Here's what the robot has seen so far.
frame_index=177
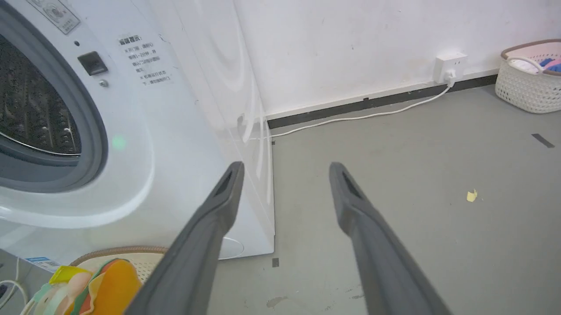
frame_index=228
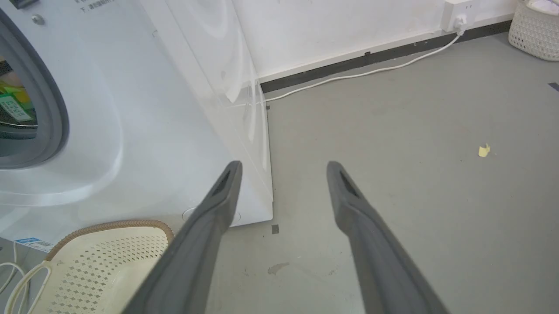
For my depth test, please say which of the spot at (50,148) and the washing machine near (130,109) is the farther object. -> the spot at (50,148)
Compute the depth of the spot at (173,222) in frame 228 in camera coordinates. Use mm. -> approximately 430 millimetres
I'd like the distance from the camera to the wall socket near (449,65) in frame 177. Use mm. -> approximately 730 millimetres
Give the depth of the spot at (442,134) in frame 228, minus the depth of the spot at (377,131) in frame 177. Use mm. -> -226 millimetres
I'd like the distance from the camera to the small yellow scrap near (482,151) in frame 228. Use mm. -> approximately 473 millimetres
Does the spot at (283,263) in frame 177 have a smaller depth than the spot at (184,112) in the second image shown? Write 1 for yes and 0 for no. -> 0
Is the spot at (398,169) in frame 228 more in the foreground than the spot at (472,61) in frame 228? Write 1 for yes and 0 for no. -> 1
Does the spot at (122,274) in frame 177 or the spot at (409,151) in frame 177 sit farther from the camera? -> the spot at (409,151) in frame 177
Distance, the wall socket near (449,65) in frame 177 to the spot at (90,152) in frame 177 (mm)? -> approximately 1017 millimetres
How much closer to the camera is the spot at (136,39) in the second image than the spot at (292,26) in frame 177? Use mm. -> 480 millimetres
